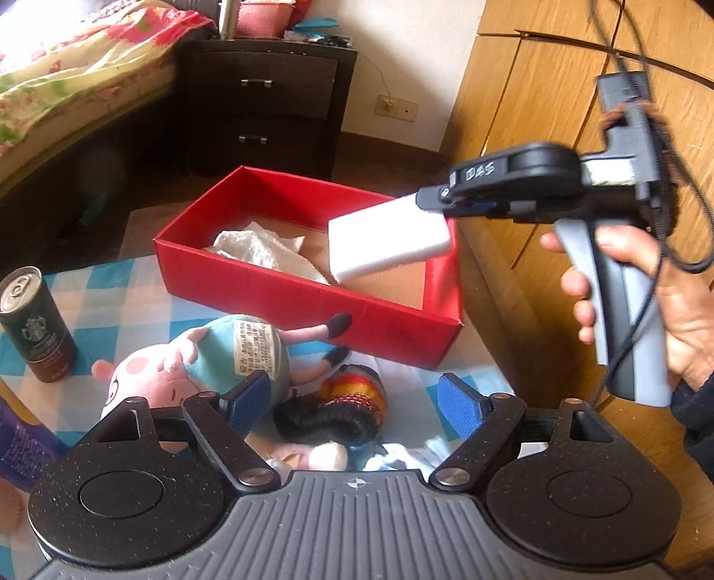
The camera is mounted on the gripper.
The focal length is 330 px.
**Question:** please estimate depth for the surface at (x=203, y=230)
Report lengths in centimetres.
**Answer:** about 32.8 centimetres

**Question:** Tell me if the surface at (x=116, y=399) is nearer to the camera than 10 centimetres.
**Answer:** no

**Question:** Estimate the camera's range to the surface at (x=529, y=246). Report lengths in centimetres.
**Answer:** about 65.5 centimetres

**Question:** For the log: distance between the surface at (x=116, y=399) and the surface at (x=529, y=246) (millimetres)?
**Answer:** about 743 millimetres

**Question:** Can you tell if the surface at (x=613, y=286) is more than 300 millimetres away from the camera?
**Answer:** no

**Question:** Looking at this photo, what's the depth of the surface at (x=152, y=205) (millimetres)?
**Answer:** about 815 millimetres

